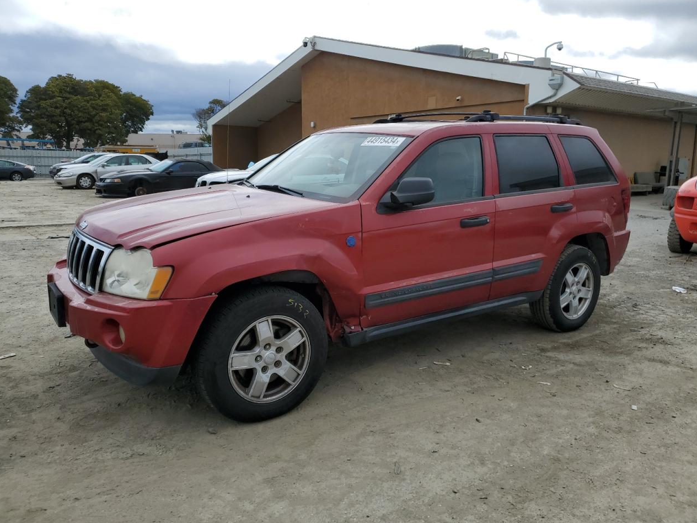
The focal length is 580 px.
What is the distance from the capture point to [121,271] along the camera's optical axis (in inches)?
125

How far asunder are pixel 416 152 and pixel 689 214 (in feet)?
20.1

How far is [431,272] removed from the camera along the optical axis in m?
4.08

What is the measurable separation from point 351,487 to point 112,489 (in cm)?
117

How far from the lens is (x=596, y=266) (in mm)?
5261

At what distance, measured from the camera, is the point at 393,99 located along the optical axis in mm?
19315

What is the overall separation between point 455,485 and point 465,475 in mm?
110

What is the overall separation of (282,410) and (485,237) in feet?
6.51

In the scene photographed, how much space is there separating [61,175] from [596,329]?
22.9m

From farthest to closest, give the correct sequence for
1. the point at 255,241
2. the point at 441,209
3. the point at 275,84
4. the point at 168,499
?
the point at 275,84 → the point at 441,209 → the point at 255,241 → the point at 168,499

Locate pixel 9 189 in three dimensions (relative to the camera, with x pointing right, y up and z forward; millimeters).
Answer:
(-13380, 2838, 22748)

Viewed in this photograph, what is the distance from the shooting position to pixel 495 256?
4.45 meters

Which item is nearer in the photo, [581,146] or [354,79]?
[581,146]

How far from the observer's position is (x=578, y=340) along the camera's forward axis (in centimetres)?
504

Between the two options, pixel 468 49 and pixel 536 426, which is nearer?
pixel 536 426

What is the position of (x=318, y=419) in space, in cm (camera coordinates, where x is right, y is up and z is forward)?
(-19, -97, 355)

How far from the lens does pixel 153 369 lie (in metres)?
3.13

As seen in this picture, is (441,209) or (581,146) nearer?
(441,209)

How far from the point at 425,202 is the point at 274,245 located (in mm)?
1093

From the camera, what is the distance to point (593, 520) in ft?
8.51

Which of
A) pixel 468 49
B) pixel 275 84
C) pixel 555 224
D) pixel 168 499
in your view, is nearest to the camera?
pixel 168 499

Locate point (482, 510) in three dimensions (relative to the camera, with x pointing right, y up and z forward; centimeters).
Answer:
(62, -115, 267)

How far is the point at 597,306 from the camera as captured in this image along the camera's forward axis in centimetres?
610
